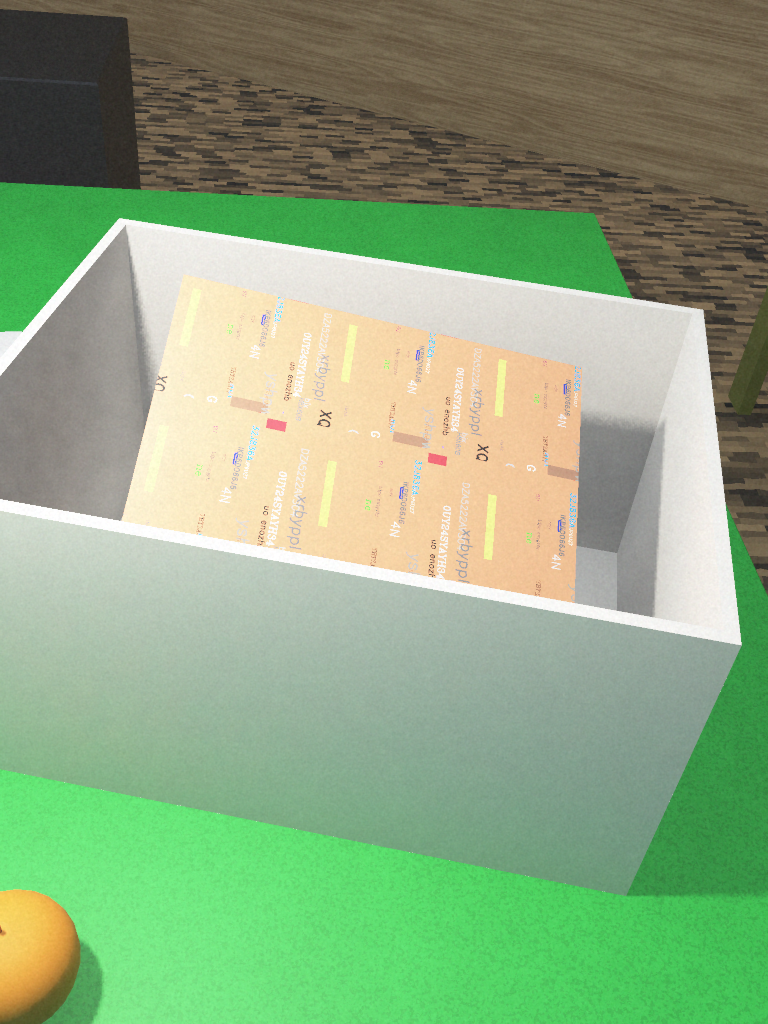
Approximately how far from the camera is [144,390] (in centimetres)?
79.8

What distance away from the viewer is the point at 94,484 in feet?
2.414

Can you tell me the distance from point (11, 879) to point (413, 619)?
289 millimetres

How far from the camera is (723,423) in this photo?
227.3 cm

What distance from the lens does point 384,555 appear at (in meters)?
0.542

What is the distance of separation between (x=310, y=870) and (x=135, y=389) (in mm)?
382

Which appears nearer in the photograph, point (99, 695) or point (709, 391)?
point (99, 695)

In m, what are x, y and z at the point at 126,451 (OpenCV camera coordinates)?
(-0.196, -0.046, 0.790)

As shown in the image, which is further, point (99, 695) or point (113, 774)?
point (113, 774)

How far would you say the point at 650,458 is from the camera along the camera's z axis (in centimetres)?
74.2

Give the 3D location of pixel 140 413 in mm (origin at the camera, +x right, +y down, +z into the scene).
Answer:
(-190, -77, 807)

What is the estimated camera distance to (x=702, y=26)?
2.923 metres

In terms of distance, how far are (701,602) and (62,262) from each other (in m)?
0.830

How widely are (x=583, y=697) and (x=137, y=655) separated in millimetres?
228

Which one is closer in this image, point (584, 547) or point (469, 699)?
point (469, 699)

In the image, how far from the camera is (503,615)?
47.2 cm

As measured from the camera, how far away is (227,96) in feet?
11.446

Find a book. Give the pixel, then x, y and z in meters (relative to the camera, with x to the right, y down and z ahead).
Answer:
(361, 443), at (-0.012, -0.037, 0.567)
